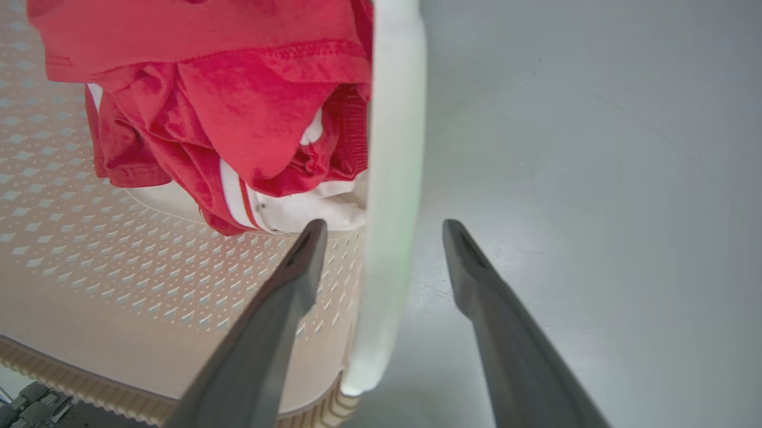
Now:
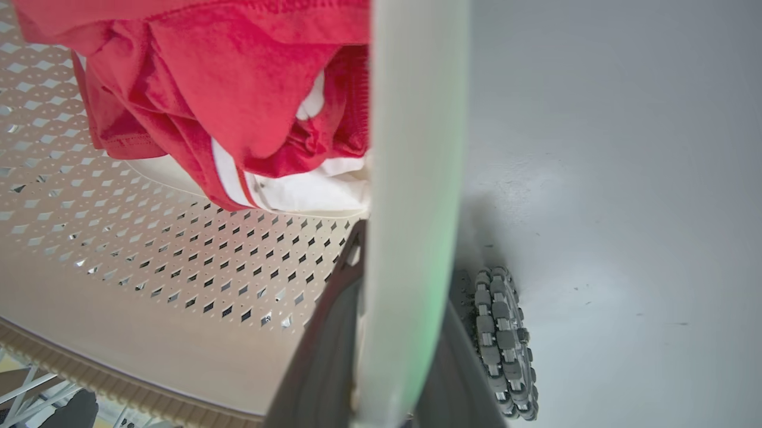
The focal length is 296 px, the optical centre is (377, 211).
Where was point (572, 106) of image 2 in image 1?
[553, 287]
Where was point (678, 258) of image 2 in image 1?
out of view
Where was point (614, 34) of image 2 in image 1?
[602, 209]
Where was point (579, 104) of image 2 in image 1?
[562, 285]
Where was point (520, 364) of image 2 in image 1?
out of view
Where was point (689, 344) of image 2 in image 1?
out of view
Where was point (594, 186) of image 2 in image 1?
[586, 375]
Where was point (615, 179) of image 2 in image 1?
[612, 367]
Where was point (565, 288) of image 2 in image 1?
out of view
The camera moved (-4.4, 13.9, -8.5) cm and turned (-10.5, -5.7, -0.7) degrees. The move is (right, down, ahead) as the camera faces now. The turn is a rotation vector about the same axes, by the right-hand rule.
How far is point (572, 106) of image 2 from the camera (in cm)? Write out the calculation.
In image 1: (553, 287)
Lens distortion: small
Without the rotation = (553, 287) rotated by (10.5, 5.7, 0.7) degrees = (588, 237)
Disparity in y = 237 - 106 = 131 px
Pixels from centre = 237 - 211 = 26 px
Depth = (focal length * move down - pixels from centre * move ahead) / disparity = (296 * 13.9 - 26 * (-8.5)) / 131 = (4114.4 - (-221)) / 131 = 4335.4 / 131 = 33.1 cm
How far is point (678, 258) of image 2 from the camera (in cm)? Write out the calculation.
In image 1: out of view, so can't triangulate
Estimated depth ~ 37.8 cm
